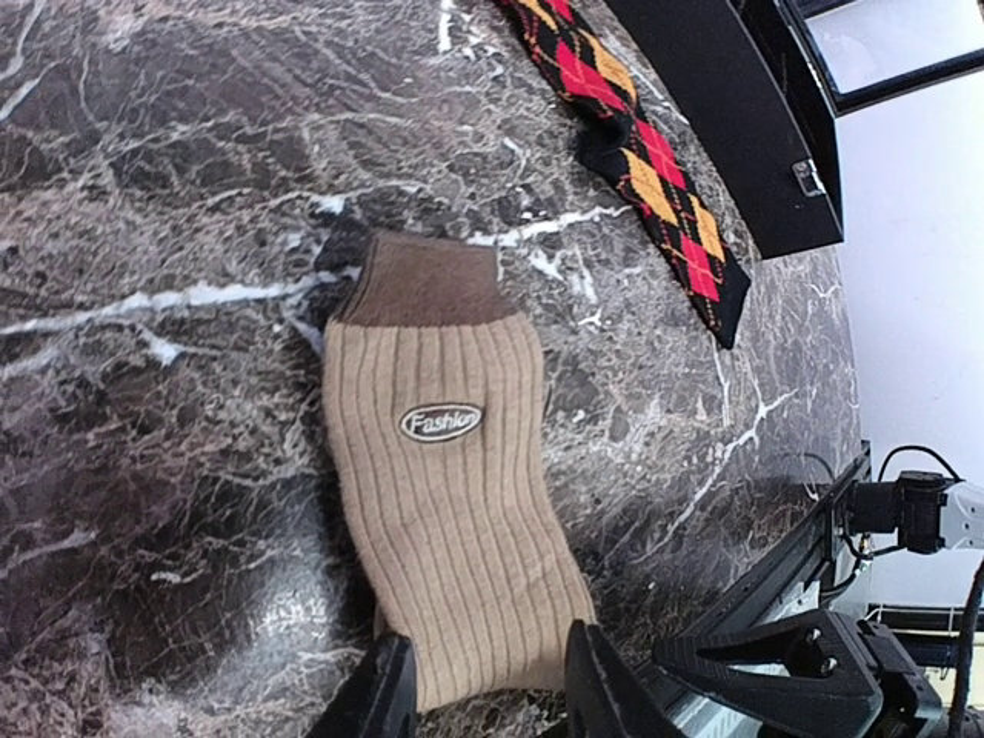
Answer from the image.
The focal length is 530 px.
Q: Starting at the argyle sock at (623, 146) and applying the offset to the tan sock at (432, 362) twice, on which side of the tan sock at (432, 362) do you land, right or left? Answer in JSON.
A: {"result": "left"}
Q: Which direction in the camera image, right or left, would you advise sending the gripper so it ends up nearer the argyle sock at (623, 146)? Answer in JSON.
A: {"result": "right"}
Q: Sorting items by how far they are from the camera, closest first, does the argyle sock at (623, 146) come after the tan sock at (432, 362)? Answer in JSON.
A: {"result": "yes"}
Q: Suppose a person claims the argyle sock at (623, 146) is closer to the lens than the tan sock at (432, 362). Is that person wrong or right? Answer in JSON.
A: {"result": "wrong"}
